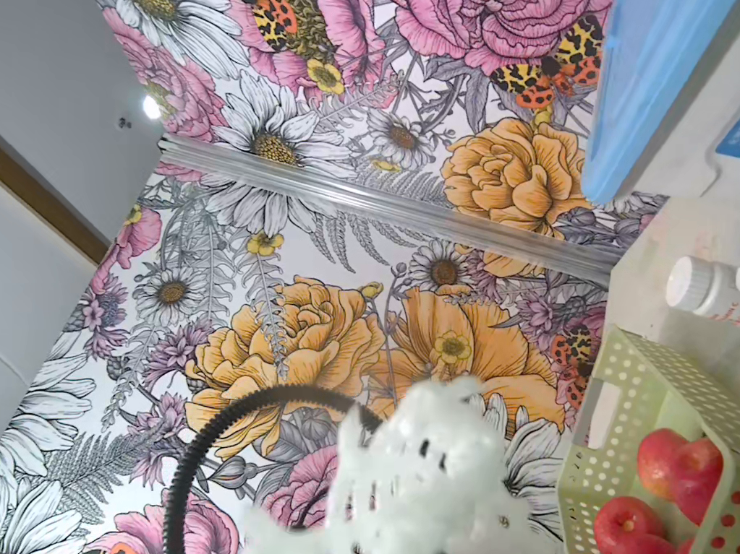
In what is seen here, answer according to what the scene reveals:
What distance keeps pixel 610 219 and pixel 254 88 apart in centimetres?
65.5

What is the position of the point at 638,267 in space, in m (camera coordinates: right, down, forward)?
(0.412, -0.012, 0.706)

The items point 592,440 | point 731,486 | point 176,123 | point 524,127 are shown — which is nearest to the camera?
point 731,486

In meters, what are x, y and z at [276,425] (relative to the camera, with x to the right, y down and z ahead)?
(-0.153, 0.236, 0.835)

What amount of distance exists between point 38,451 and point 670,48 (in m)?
1.015

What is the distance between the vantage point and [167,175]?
1100 mm

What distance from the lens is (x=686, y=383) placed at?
1.149 ft

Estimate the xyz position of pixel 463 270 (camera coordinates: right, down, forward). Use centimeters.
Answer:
(18.3, -0.9, 92.0)

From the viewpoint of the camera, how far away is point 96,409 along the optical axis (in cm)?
88.3

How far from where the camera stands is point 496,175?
0.825 m

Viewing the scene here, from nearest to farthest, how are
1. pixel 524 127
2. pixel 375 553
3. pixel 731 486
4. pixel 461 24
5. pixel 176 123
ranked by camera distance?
1. pixel 375 553
2. pixel 731 486
3. pixel 461 24
4. pixel 524 127
5. pixel 176 123

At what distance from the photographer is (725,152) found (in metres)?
0.299

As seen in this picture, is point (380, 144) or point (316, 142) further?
point (316, 142)

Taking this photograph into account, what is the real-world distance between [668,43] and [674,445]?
0.291 m

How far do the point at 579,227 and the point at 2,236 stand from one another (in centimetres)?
211.7

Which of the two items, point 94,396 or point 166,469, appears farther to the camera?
point 94,396

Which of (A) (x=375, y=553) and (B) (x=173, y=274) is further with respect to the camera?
(B) (x=173, y=274)

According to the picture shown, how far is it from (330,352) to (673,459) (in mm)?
612

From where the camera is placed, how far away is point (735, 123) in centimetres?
28.0

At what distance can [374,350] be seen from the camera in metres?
0.871

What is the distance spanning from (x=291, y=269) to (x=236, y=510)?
405mm

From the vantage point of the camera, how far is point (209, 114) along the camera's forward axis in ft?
3.292

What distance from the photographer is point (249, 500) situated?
0.787 metres
